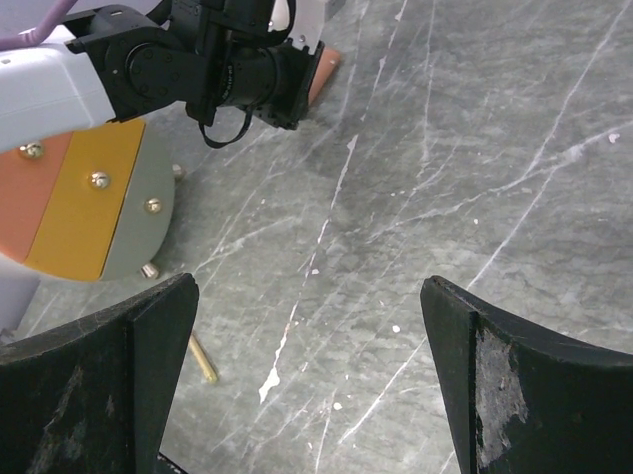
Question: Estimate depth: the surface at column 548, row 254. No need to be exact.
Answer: Looks like 34 cm.

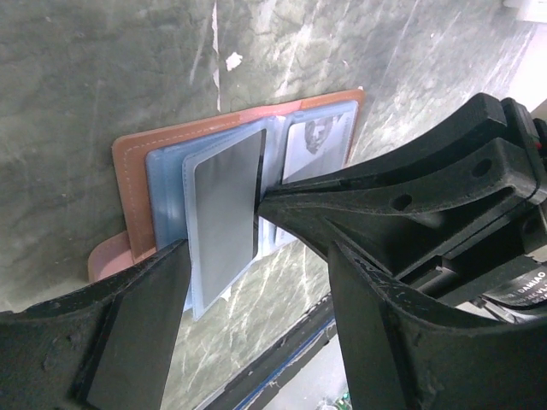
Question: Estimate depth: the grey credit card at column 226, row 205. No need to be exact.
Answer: Looks like 17 cm.

